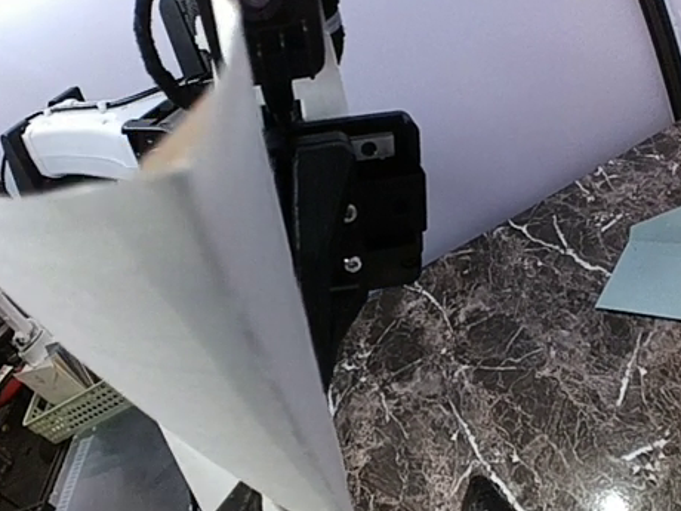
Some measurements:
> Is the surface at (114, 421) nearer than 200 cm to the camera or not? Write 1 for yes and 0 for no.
1
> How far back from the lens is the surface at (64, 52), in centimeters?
58.6 cm.
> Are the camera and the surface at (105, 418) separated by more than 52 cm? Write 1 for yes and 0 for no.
1
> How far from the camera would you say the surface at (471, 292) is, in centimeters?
62.0 cm.
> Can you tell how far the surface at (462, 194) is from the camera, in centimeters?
72.4 cm.
